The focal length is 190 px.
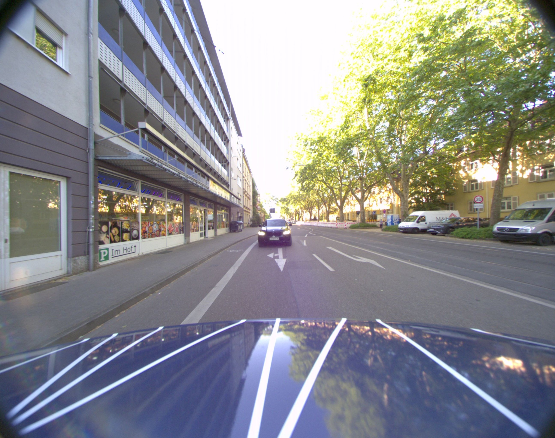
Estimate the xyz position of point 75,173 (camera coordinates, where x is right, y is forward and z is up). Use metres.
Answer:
(-5.21, 5.01, 1.24)

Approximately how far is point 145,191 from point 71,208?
4.97 meters

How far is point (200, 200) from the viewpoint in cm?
1416

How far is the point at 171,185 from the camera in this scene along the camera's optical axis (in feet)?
29.8

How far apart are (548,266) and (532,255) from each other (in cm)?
265

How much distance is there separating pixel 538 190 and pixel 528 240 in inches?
674

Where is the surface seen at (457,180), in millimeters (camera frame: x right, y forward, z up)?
(26688, 29054, 6077)

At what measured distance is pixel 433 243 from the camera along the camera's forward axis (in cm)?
1217

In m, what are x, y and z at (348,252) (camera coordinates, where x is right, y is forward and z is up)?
(3.46, 9.63, -1.54)

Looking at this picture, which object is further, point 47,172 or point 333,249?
point 333,249

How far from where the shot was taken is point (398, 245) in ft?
37.7

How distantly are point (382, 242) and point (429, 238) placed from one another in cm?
586

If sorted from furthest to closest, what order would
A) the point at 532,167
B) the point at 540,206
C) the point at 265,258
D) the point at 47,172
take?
the point at 532,167, the point at 540,206, the point at 265,258, the point at 47,172

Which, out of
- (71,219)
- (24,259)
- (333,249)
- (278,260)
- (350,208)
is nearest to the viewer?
(24,259)

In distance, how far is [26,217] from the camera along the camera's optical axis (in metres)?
4.11

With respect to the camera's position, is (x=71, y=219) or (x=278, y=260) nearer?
(x=71, y=219)

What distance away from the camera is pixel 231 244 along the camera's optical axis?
1320 centimetres

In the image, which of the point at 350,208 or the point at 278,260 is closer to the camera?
the point at 278,260

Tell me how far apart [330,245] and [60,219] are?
1151 cm

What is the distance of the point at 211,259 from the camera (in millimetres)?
8624

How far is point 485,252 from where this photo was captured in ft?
29.9

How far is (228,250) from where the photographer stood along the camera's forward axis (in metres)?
11.4

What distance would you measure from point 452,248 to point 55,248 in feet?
51.0
